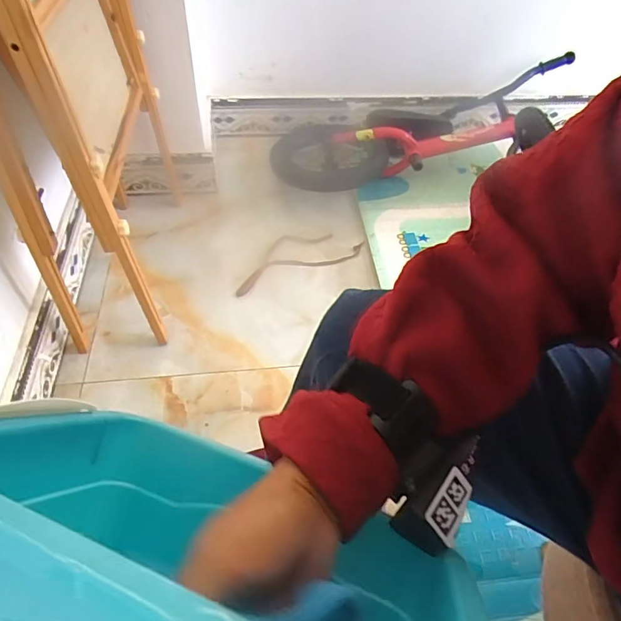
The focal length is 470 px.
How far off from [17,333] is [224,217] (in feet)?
1.72

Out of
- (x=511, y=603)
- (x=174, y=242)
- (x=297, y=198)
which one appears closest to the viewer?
(x=511, y=603)

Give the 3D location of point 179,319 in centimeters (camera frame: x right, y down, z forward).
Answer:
(-25.1, 1.7, 89.6)

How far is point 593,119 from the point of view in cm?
22.2

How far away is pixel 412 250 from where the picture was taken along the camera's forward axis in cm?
103.4

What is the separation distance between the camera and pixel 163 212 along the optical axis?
43.99 inches

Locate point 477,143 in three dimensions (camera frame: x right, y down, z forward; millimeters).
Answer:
(444, -443, 1238)

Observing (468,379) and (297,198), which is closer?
(468,379)

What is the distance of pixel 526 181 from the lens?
251 millimetres

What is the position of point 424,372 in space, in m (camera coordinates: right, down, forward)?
(0.063, 0.034, 0.258)

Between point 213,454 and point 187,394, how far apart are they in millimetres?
516

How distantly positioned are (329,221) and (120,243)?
0.61 metres

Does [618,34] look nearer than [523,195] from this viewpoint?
No

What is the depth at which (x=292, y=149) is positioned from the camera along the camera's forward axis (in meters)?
1.16

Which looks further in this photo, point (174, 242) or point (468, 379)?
point (174, 242)

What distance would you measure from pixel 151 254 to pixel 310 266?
34.4cm

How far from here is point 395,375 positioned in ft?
0.83

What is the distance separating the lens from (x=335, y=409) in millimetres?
237

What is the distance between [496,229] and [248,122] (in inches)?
45.52

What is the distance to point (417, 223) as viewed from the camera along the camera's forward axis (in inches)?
42.66

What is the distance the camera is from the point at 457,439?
0.926 ft

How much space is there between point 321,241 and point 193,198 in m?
0.33

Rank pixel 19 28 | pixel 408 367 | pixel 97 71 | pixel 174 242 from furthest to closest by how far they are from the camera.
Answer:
pixel 174 242 → pixel 97 71 → pixel 19 28 → pixel 408 367
